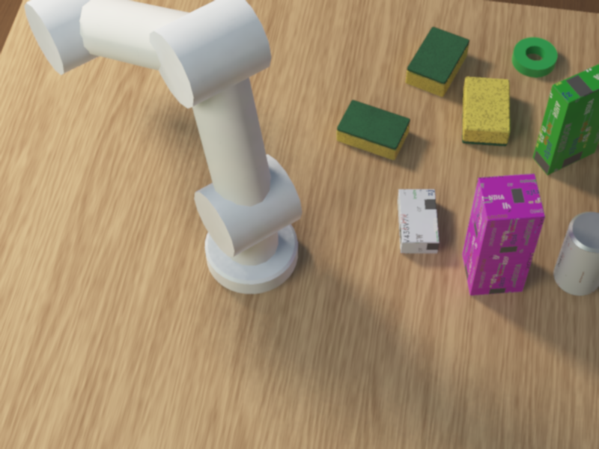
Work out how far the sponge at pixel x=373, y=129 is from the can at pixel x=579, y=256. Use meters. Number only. 0.38
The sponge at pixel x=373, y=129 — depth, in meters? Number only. 1.74
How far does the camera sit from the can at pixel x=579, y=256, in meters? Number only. 1.53
